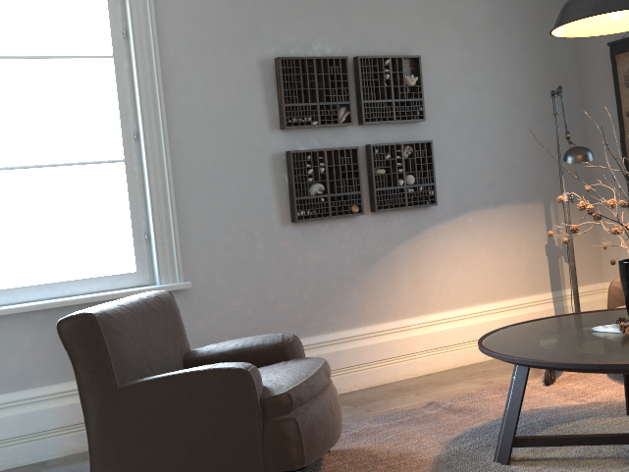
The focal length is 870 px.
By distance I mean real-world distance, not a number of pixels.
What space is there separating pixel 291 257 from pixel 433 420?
4.39 ft

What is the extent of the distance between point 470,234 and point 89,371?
3.09m

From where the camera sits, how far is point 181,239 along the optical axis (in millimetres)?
4726

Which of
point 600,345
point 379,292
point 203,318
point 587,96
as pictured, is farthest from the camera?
point 587,96

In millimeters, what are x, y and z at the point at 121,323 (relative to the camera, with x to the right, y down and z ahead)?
(-752, 339, 3391)

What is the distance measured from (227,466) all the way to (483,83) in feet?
11.5

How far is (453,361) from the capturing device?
553 cm

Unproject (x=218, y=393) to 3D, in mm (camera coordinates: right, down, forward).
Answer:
(-349, 569, 3173)

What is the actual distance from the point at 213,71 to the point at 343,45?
885 millimetres

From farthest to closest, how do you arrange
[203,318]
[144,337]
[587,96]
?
[587,96] > [203,318] > [144,337]

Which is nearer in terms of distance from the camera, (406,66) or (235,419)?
(235,419)

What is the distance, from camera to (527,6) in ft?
19.6

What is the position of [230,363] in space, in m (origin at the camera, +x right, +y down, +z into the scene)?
(-0.31, 0.47, 3.23)

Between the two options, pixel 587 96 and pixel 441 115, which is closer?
pixel 441 115

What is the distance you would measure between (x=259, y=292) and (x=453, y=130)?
1.73m

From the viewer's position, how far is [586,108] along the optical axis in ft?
20.4

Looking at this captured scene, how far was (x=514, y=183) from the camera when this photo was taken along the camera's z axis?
19.3ft

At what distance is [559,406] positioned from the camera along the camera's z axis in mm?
4179

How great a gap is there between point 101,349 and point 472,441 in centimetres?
163

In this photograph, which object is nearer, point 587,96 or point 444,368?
point 444,368

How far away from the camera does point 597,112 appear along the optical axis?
6.13m

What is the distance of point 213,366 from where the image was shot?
3214mm

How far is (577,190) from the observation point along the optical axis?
616 cm
